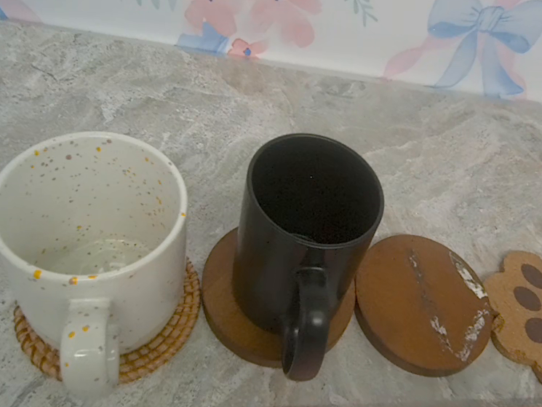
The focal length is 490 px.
Prompt: Range to the speckled cream cup at pixel 89,222? Tell me briefly.
Response: Estimated at 330mm.

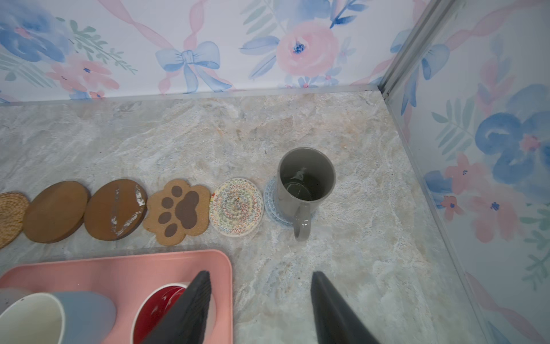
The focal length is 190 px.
Prompt: Range to the light-blue coaster at pixel 269,195? Tell me briefly.
Response: Estimated at 384mm.

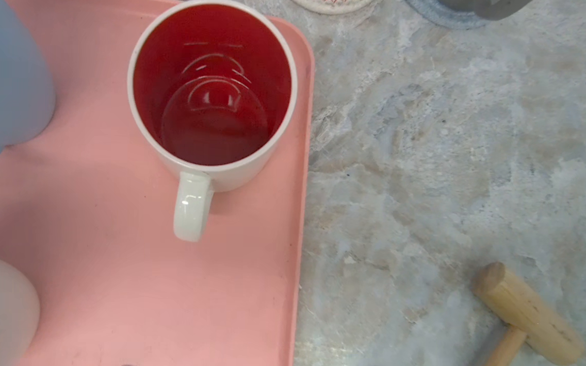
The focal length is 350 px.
Prompt: Range to the red-inside cup at pixel 212,95? Tell me briefly.
Response: Estimated at 236mm.

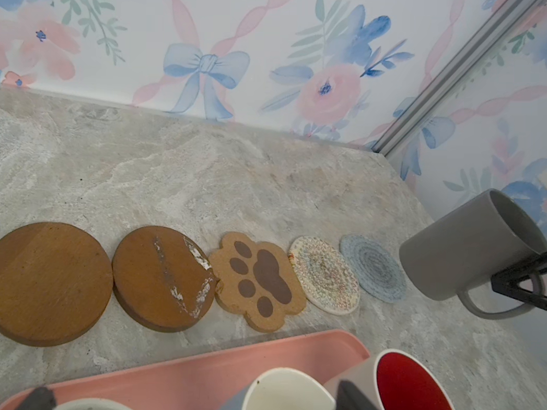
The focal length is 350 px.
Prompt: Range to the worktop at pixel 75,163? Tell me briefly.
Response: Estimated at 360mm.

